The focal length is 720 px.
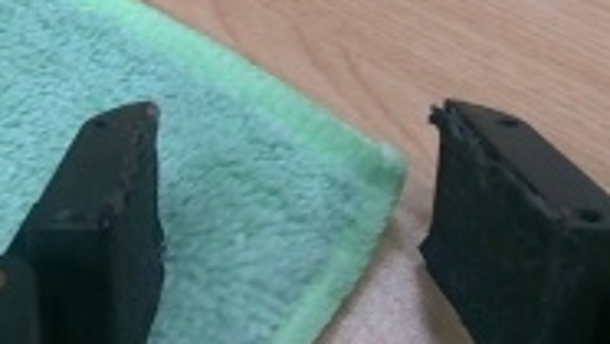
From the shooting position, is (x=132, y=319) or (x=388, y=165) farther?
(x=388, y=165)

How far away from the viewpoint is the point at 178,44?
0.120 meters

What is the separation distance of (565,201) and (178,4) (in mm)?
93

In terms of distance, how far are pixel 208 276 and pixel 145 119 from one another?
0.89 inches

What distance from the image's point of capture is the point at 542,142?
8.4 centimetres

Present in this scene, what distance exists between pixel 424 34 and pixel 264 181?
0.051m

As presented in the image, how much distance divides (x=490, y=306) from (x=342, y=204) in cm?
2.5

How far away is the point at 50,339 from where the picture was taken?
0.069m

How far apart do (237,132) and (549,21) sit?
65mm

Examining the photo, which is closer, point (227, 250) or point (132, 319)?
point (132, 319)

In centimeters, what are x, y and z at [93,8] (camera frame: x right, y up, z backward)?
(-3.9, 3.0, -12.7)

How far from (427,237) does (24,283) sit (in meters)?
0.061

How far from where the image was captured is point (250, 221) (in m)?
0.099

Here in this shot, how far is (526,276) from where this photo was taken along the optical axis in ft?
0.247

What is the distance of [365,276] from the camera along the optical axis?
0.101m

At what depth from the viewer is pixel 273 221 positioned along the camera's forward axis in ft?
0.324

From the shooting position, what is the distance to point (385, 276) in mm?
104

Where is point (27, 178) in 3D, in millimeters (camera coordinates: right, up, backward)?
(-42, -1, -105)

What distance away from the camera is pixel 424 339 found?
0.359ft

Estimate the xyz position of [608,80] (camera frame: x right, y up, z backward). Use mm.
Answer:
(52, 16, -127)
